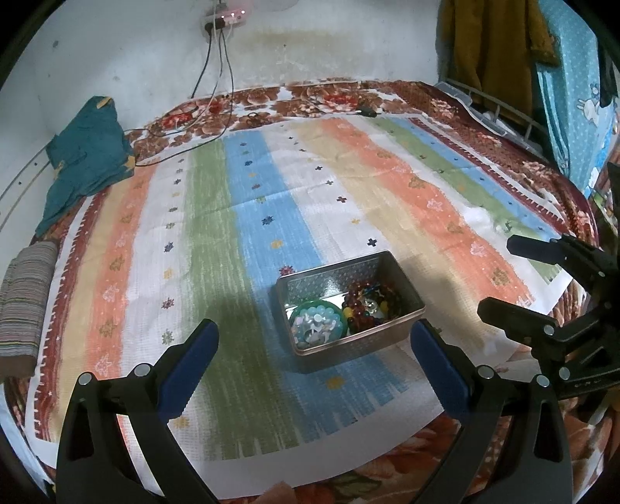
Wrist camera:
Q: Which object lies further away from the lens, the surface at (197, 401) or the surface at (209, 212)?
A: The surface at (209, 212)
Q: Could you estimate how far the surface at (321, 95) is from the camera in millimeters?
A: 834 mm
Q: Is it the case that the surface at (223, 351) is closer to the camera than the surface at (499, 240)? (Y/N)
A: Y
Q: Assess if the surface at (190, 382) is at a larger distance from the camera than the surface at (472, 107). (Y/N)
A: N
